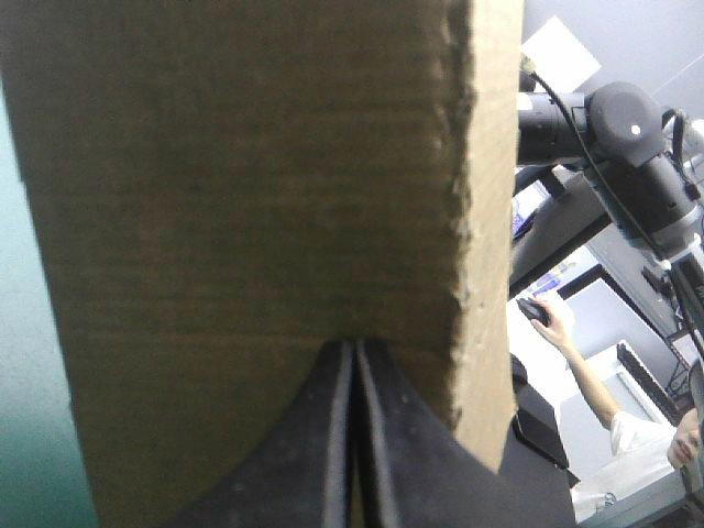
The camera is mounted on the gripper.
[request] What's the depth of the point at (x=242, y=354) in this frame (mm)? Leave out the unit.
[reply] 124
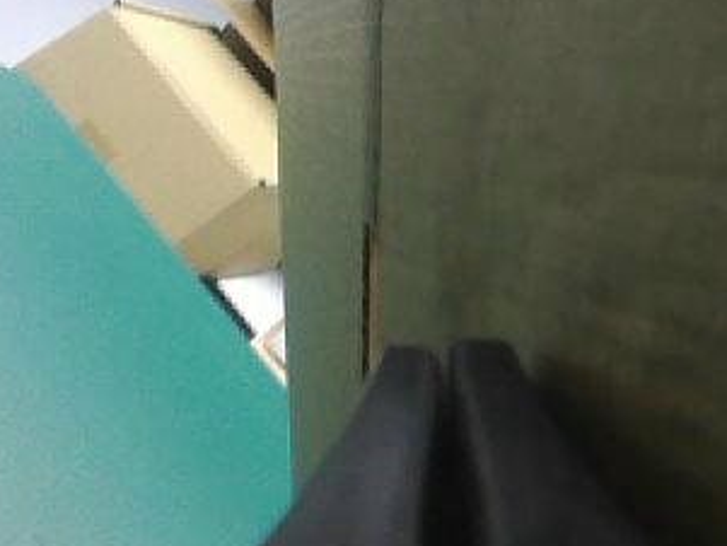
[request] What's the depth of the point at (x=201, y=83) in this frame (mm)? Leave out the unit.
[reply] 1517
